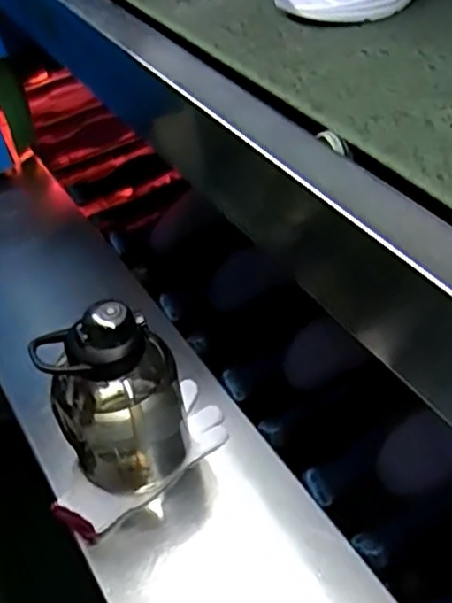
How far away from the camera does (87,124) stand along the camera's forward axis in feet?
4.24

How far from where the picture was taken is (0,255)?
3.380 ft

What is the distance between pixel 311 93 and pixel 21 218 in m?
0.66

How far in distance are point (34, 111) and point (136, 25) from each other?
81.8cm

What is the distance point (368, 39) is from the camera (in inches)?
23.93

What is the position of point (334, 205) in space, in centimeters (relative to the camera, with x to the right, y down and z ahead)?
(6.7, -5.8, 43.1)

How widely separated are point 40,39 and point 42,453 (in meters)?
0.59

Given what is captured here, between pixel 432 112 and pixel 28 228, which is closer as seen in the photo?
pixel 432 112

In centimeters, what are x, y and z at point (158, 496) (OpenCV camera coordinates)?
(-7.2, 20.9, 74.8)

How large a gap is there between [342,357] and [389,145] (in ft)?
1.44

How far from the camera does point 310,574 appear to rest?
68.7cm

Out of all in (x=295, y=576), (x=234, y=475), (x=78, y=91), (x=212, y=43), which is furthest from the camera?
(x=78, y=91)

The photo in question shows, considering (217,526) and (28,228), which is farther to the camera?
(28,228)

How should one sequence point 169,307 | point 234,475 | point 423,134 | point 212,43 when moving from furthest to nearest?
point 169,307 > point 234,475 > point 212,43 > point 423,134

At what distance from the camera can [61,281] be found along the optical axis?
3.340 feet

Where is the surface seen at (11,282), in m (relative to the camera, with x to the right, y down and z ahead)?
(-0.309, -0.028, 1.008)

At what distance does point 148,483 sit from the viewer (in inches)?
29.53

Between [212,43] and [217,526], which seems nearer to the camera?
[212,43]

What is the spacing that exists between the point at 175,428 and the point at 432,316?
1.057 feet

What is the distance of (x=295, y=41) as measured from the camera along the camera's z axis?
0.62 meters

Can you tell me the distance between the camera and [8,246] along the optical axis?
1.04 m

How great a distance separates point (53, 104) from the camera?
1393 millimetres
